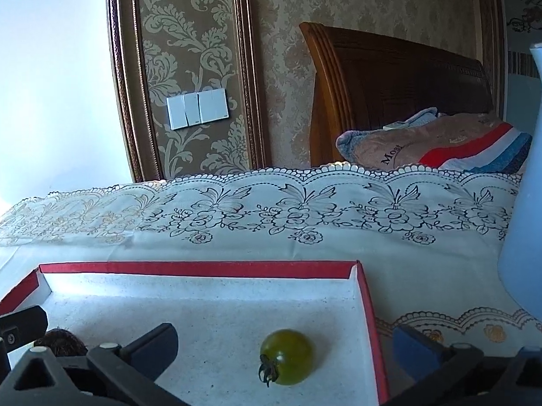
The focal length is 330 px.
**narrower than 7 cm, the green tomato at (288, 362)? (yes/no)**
yes

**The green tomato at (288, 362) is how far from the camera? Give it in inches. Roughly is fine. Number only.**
7

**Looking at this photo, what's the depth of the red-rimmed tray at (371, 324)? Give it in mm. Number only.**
186

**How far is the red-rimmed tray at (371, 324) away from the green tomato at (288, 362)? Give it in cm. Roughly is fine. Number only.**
5

